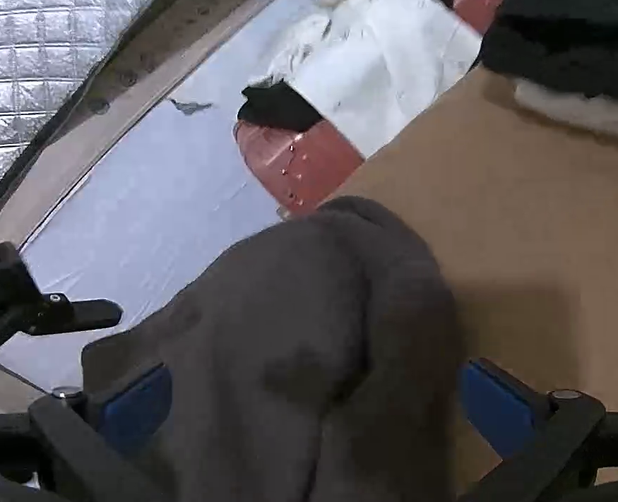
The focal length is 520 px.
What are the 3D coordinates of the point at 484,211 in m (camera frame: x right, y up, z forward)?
(0.129, 0.029, 0.374)

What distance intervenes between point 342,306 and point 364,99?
12.72 inches

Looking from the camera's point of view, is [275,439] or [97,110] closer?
[275,439]

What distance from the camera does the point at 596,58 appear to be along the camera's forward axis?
26.9cm

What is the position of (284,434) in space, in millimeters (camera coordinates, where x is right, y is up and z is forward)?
(-13, -102, 281)

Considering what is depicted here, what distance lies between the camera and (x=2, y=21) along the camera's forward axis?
0.68 metres

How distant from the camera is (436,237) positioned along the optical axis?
1.279 feet

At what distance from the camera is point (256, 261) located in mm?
399

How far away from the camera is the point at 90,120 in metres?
0.81

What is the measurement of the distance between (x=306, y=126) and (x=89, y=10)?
397 mm

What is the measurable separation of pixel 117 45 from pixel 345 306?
23.68 inches

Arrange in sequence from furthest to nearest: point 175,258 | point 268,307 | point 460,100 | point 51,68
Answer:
point 175,258 > point 51,68 > point 460,100 > point 268,307

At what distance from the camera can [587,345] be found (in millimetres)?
244

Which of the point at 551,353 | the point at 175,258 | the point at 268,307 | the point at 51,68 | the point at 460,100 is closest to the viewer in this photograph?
the point at 551,353

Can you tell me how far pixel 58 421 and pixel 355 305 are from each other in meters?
0.26

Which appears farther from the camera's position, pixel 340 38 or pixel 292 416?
pixel 340 38

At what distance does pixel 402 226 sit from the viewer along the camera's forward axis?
1.371 ft

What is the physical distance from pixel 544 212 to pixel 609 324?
0.357ft

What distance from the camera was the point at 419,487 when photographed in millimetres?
247

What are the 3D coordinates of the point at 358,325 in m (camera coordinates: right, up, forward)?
(0.030, -0.046, 0.321)

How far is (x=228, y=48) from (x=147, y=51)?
0.436ft

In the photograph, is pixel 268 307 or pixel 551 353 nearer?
pixel 551 353

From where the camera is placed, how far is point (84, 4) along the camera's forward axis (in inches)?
26.55
